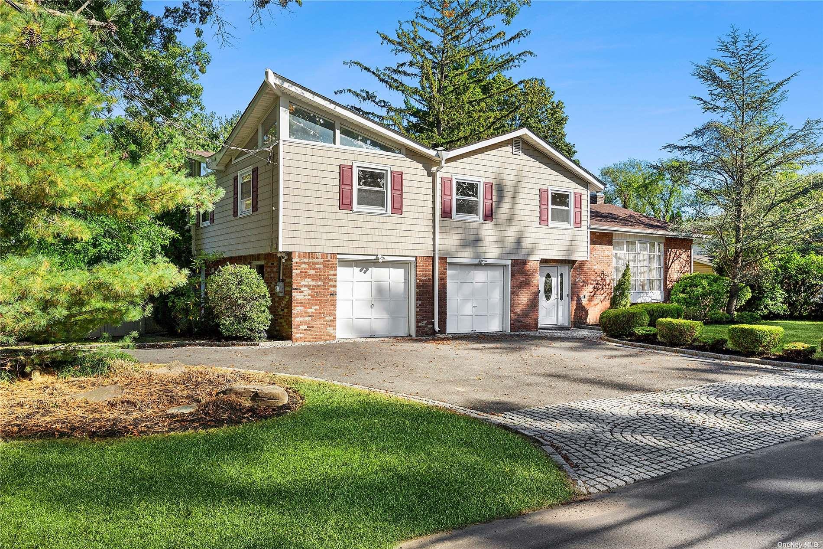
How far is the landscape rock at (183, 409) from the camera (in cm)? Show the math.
Edges: (166, 411), (196, 407)
Actual size: about 36.5 cm
Size in the image = sqrt((196 - 166)^2 + (411 - 407)^2) = 30 px
Focal length: about 550 px
Distance from the camera = focal length * actual size / size in the image = 550 * 36.5 / 30 = 669.2 cm
